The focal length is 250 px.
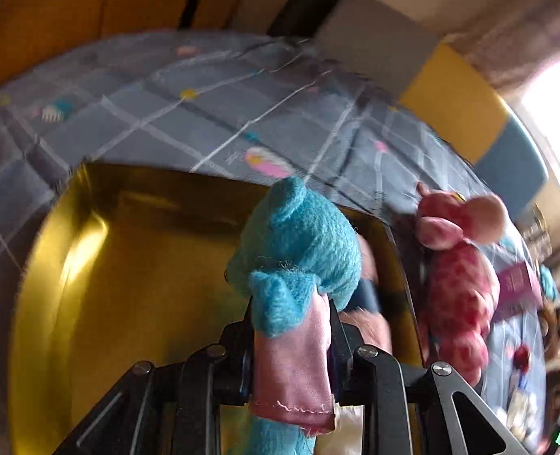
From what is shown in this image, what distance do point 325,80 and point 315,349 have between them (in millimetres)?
622

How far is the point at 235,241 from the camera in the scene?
0.212m

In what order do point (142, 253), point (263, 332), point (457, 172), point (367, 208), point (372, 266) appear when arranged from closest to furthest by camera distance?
point (263, 332), point (142, 253), point (372, 266), point (367, 208), point (457, 172)

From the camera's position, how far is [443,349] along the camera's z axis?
17.4 centimetres

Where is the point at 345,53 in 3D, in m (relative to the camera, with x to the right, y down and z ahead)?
(0.216, -0.603, 0.681)

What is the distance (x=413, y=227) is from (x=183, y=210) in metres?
0.314

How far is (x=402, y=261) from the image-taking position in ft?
0.936

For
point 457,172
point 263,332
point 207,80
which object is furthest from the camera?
point 457,172

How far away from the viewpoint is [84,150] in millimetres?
201

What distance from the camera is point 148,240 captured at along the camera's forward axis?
0.183 meters

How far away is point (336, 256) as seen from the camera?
11.1cm

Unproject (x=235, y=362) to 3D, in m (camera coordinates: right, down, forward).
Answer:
(-0.015, 0.045, 0.073)

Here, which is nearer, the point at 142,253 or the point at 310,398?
the point at 310,398

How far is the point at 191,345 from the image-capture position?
0.153 meters

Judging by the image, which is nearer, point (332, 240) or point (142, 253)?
point (332, 240)

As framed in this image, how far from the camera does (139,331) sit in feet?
0.471

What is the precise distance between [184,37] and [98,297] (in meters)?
0.614

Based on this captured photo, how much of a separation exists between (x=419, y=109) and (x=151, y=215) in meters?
0.862

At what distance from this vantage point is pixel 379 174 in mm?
380

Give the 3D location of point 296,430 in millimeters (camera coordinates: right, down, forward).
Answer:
(5, 65, 60)

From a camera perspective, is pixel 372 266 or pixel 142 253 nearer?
pixel 142 253

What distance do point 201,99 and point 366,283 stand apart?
32.5cm

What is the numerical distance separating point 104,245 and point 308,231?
167 millimetres
